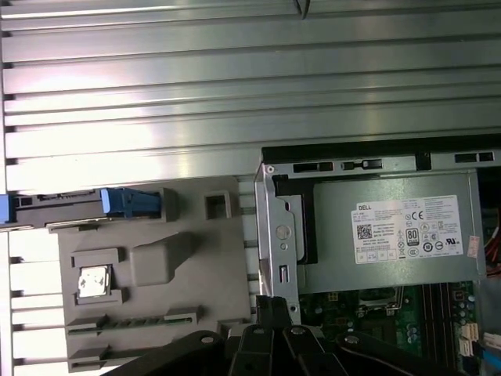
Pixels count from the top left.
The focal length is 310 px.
[request] Edge to edge, how wide is the small chip seen at (95, 277)? Give it in cm. Tell me briefly.
[reply] roughly 3.5 cm
[request] Guess how far the small chip seen at (95, 277) is from the lens. Give it in cm. Answer in a sentence.
[reply] It's roughly 35.4 cm from the lens.
